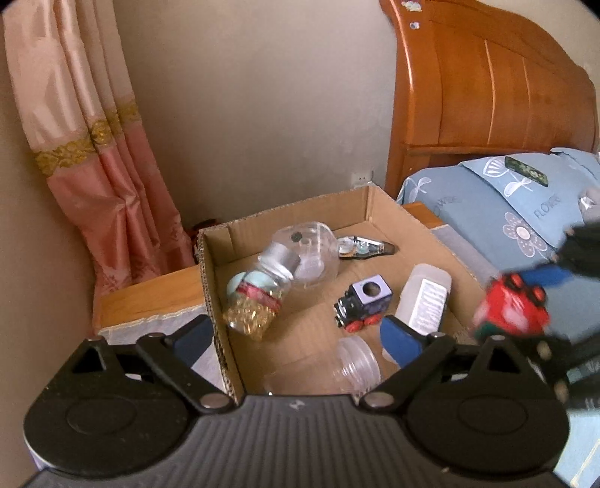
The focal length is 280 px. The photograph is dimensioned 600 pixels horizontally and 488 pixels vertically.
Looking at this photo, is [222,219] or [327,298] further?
[222,219]

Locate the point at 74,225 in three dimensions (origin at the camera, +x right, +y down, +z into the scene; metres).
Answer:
(-0.485, -0.055, 0.463)

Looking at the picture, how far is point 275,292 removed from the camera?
282mm

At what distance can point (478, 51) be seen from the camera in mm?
562

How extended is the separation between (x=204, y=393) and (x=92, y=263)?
0.69m

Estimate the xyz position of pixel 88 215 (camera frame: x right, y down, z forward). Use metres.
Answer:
(-0.426, -0.073, 0.450)

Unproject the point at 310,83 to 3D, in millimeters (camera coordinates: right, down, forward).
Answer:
(35, -458, 665)

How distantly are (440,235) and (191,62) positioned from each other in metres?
0.69

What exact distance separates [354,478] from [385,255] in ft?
1.11

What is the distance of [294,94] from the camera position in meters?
0.68

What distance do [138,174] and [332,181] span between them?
58.7 cm

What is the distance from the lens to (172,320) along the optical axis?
0.30 meters

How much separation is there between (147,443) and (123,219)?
554 mm

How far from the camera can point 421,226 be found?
29.9 centimetres

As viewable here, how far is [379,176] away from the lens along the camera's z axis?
0.89 metres

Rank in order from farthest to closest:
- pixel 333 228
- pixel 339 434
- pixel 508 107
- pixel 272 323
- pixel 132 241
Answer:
pixel 508 107, pixel 132 241, pixel 333 228, pixel 272 323, pixel 339 434

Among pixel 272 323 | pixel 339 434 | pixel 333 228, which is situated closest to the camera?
pixel 339 434

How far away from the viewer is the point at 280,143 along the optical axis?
0.77 m

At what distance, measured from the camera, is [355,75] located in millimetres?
663

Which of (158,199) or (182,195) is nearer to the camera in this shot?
(158,199)

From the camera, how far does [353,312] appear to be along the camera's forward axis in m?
0.25

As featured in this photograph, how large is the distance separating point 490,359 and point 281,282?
233 mm

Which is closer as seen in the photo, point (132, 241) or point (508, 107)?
point (132, 241)
